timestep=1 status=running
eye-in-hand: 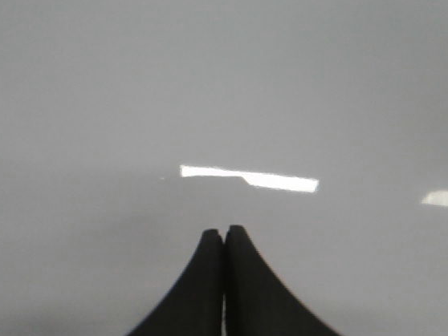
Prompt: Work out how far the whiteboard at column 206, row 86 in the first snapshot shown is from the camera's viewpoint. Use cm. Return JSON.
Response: {"value_cm": 18.6}

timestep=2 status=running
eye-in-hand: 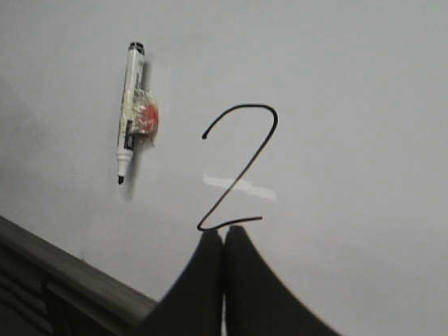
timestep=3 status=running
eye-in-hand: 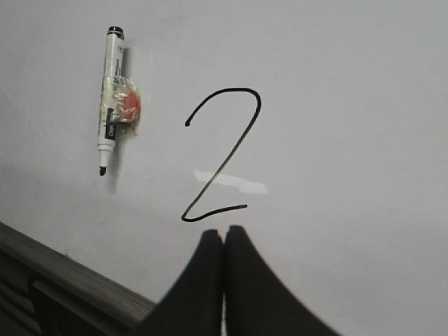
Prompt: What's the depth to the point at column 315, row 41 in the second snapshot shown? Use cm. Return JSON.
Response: {"value_cm": 28.4}

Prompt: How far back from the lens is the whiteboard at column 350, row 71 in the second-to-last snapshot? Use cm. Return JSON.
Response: {"value_cm": 26.4}

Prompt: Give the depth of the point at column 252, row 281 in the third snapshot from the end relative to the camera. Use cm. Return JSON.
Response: {"value_cm": 8.5}

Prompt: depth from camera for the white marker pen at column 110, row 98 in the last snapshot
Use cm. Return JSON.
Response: {"value_cm": 34.6}

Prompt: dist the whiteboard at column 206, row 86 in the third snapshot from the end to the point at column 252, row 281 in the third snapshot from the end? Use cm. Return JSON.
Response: {"value_cm": 12.0}

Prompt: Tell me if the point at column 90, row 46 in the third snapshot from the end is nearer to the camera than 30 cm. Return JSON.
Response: {"value": true}

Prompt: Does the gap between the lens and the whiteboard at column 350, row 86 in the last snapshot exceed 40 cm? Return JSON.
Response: {"value": false}

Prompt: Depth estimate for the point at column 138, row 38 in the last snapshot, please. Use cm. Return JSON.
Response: {"value_cm": 37.4}

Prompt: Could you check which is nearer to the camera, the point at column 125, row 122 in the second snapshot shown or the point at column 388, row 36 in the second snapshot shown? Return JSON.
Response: {"value": "point at column 388, row 36 in the second snapshot shown"}

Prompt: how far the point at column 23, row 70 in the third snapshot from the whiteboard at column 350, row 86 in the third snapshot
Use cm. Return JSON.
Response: {"value_cm": 41.2}

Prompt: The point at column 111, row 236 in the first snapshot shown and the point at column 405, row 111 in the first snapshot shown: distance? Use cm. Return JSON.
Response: {"value_cm": 15.3}

